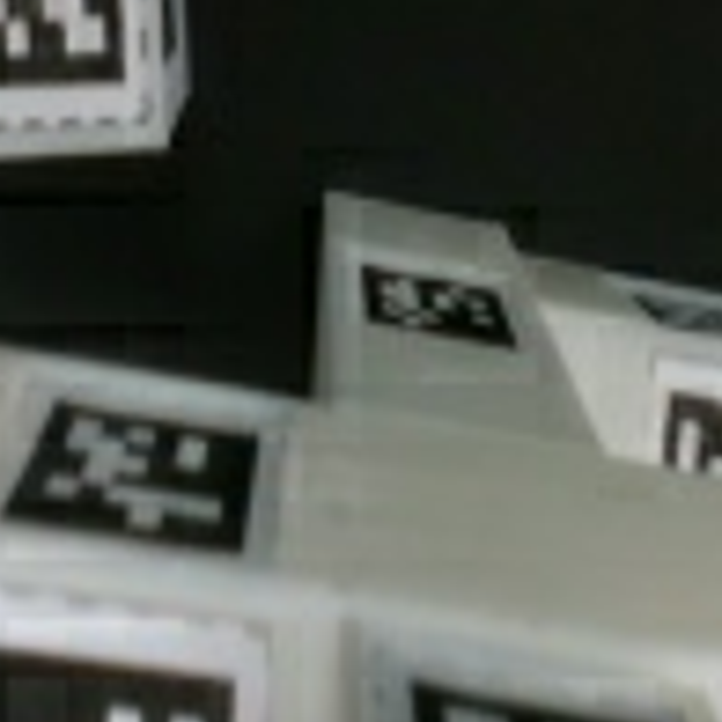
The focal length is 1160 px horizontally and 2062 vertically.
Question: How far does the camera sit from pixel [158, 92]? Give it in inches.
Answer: 6.3 inches

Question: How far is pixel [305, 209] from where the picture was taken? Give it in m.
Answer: 0.194 metres

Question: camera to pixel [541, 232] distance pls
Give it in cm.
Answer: 19.7 centimetres

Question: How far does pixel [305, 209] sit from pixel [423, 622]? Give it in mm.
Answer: 105 millimetres

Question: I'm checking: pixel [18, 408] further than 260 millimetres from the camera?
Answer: no

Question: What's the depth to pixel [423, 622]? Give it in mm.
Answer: 94 millimetres

